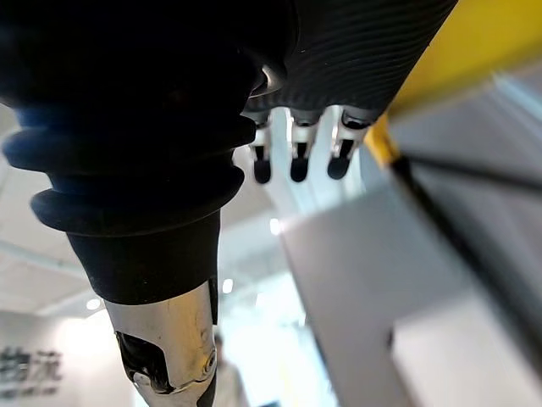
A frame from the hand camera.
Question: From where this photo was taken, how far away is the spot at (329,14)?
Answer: Around 0.062m.

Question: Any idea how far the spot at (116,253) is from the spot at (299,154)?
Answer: Around 0.134m.

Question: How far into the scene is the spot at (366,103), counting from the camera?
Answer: Around 0.094m.

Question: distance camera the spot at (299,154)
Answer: Around 0.173m.

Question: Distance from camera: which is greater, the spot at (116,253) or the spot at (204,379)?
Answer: The spot at (204,379).

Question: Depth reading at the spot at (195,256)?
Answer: Around 0.071m.

